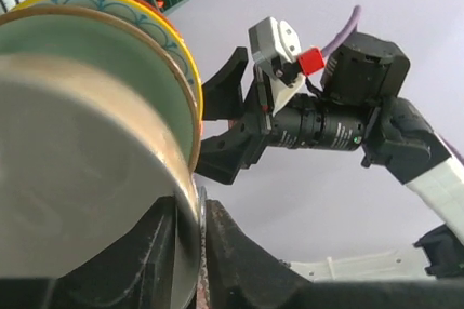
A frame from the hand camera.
Q1. Which border of the image, left or right, is nearer to the pale green bowl near x=126, y=42?
A1. Left.

Q2. Trimming one side off the image so that the pale green bowl near x=126, y=42 stays in, which side goes, the left or right?
A2. Right.

